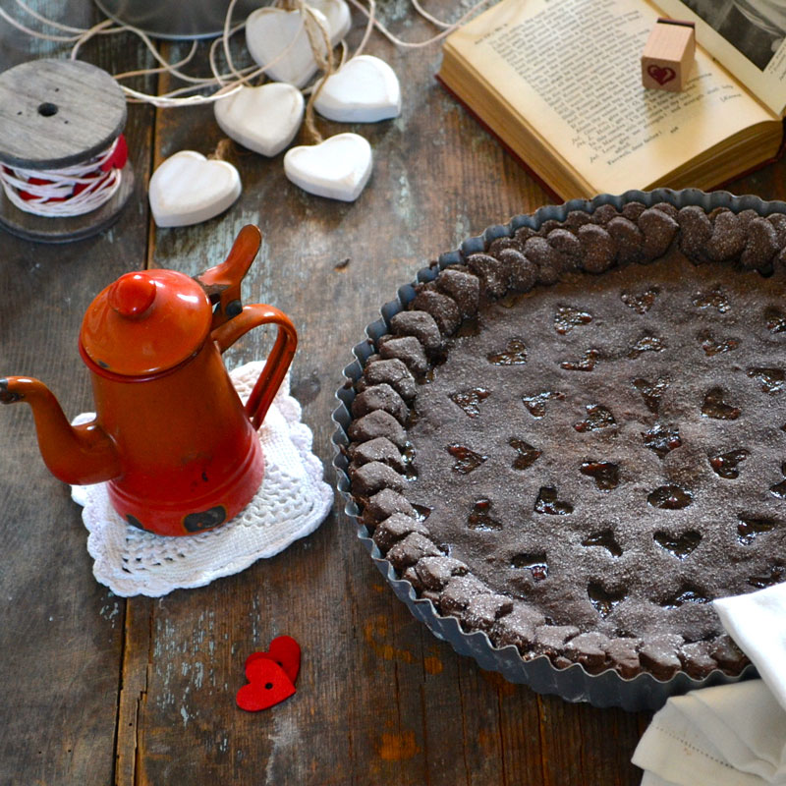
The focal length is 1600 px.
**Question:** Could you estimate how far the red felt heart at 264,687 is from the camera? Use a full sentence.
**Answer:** The z-distance from the camera to the red felt heart at 264,687 is 76.2 centimetres.

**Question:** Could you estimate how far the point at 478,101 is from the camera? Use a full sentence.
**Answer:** The z-distance from the camera to the point at 478,101 is 95.7 centimetres.

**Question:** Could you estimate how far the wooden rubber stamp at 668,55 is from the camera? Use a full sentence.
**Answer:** The z-distance from the camera to the wooden rubber stamp at 668,55 is 89.5 centimetres.

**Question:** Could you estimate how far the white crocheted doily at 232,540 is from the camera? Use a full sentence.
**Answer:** The z-distance from the camera to the white crocheted doily at 232,540 is 80.0 centimetres.

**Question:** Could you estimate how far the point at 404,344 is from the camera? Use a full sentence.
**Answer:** The z-distance from the camera to the point at 404,344 is 80.0 centimetres.

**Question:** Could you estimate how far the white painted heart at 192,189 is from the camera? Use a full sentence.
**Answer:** The z-distance from the camera to the white painted heart at 192,189 is 92.8 centimetres.

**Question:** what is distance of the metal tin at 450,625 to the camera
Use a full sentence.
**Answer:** In this image, the depth of the metal tin at 450,625 is roughly 70.9 centimetres.

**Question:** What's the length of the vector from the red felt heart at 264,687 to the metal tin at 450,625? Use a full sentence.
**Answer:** The Euclidean distance from the red felt heart at 264,687 to the metal tin at 450,625 measures 10.8 centimetres.

